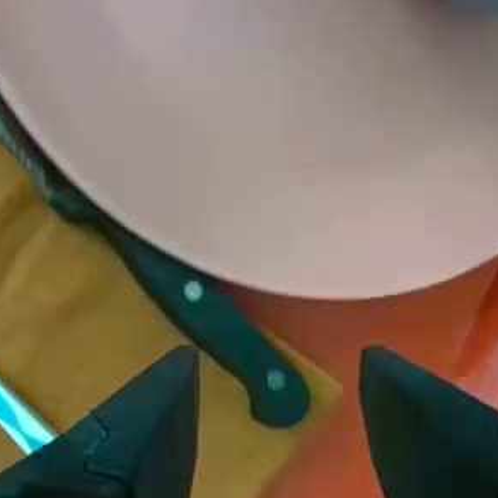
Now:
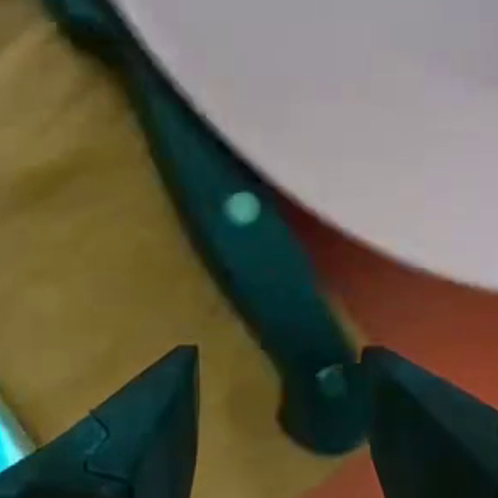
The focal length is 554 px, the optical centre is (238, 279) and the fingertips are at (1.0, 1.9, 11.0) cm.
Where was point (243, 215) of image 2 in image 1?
[194, 294]
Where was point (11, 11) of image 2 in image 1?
[33, 215]
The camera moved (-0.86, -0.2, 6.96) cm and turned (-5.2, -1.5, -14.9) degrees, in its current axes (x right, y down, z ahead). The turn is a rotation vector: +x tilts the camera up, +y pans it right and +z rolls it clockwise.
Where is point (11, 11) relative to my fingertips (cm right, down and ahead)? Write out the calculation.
Match in image 1: (33, 215)
Lens distortion: small
Without the rotation = (33, 215) rotated by (5.2, 1.5, 14.9) degrees = (76, 115)
Disparity in y = 115 - 11 = 104 px
Pixels from centre = 115 - 279 = -164 px
Depth = (focal length * move down - pixels from centre * move ahead) / disparity = (554 * (-0.2) - (-164) * 6.96) / 104 = (-110.8 - (-1141.44)) / 104 = 1030.64 / 104 = 9.9 cm
Right of the camera = (x - centre x) * depth / focal length = (11 - 238) * 9.9 / 554 = -4.1 cm
Down from the camera = (y - centre y) * depth / focal length = (11 - 279) * 9.9 / 554 = -4.8 cm
Offset = (right, down, depth) - fingertips = (-4.1, -4.8, 9.9) - (1.0, 1.9, 11.0) = (-5.1, -6.7, -1.1) cm
Between the fingers? no
